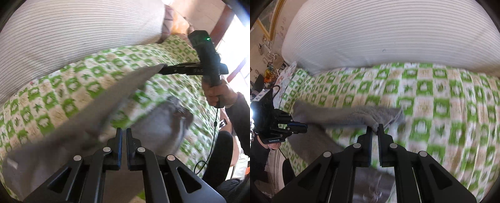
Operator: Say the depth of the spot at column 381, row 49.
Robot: 11.6 in.
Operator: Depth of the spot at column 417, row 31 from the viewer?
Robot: 7.7 in.
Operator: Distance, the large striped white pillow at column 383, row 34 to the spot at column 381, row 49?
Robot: 2.3 in.
